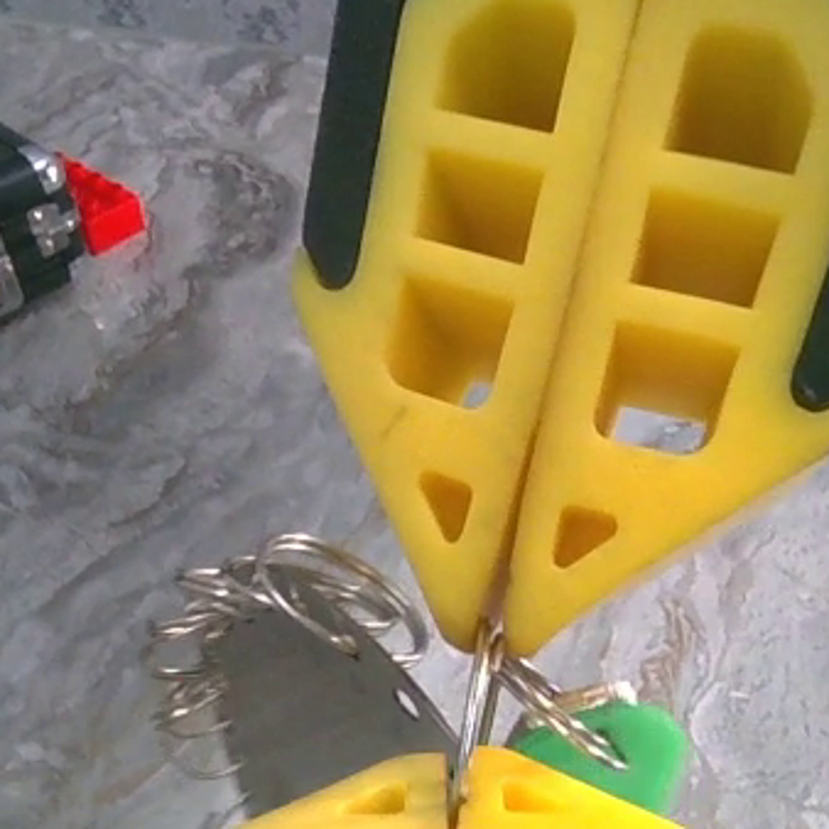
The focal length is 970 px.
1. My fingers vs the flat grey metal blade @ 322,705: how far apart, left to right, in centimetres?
Left: 3.6 cm.
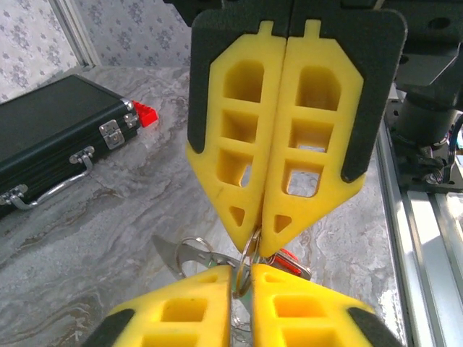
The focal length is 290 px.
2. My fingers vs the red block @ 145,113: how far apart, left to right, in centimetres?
Left: 16.1 cm.
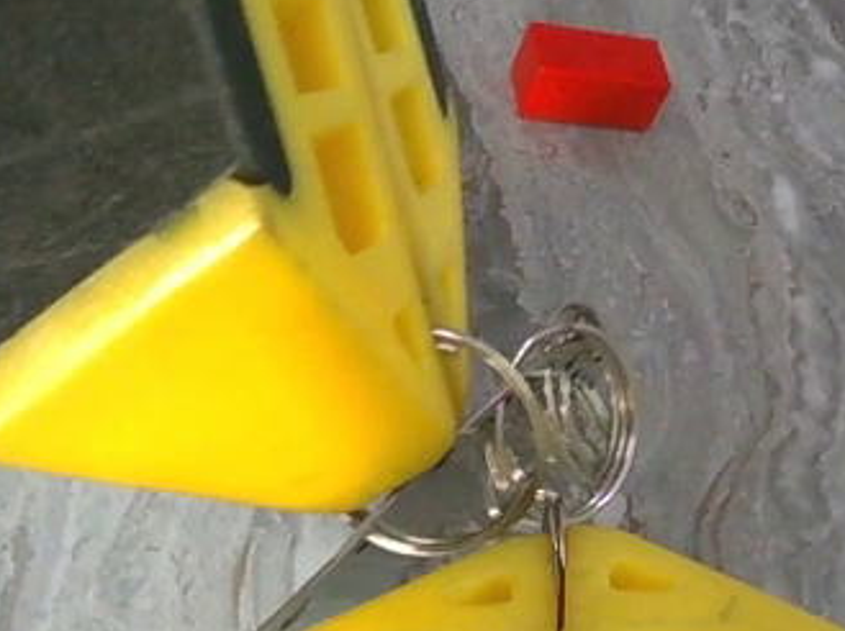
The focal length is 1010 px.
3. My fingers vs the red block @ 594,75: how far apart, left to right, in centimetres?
Right: 1.9 cm.
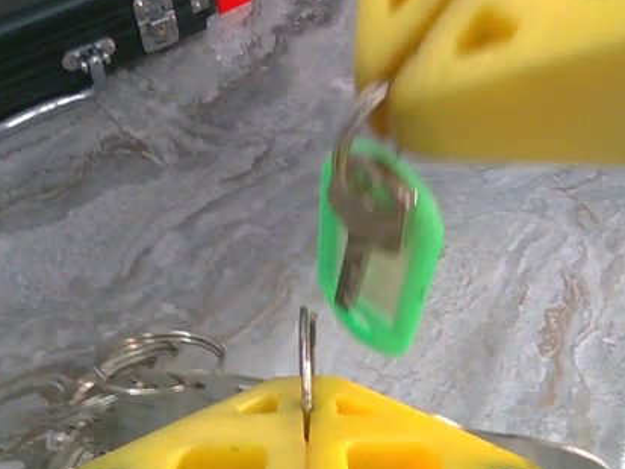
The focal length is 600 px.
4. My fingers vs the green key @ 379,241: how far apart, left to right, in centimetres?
Right: 1.0 cm.
